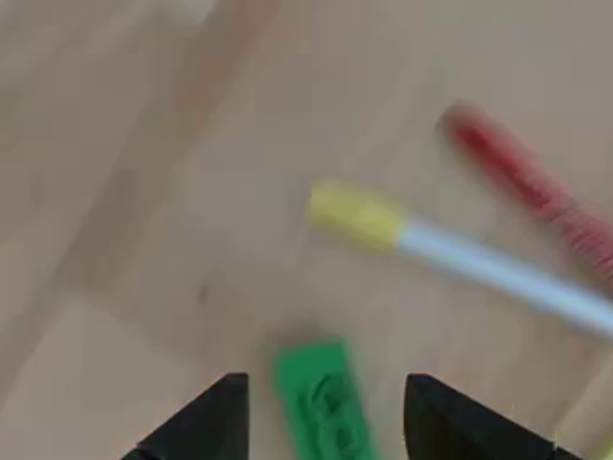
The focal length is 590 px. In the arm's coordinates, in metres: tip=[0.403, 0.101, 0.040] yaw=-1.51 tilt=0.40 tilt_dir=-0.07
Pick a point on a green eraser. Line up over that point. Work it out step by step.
Green eraser: pixel (316, 388)
Where the gripper would land: (307, 373)
Offset right in the image ≈ 0.002 m
Offset up in the image ≈ -0.004 m
Image right, in the arm's axes = (cos(yaw), sin(yaw)) = (cos(-1.51), sin(-1.51)) = (0.061, -0.998)
Image up, in the arm's axes = (-sin(yaw), cos(yaw)) = (0.998, 0.061)
Move = offset right × image right + offset up × image up = 0.002 × (0.061, -0.998) + (-0.004) × (0.998, 0.061) = (-0.004, -0.002) m
Target = tip + move = (0.403, 0.101) + (-0.004, -0.002) = (0.399, 0.099) m
Length of the move = √((-0.004)² + (-0.002)²) = 0.004 m
Lined up before moving (within 0.02 m)? 0.004 < 0.02, so yes
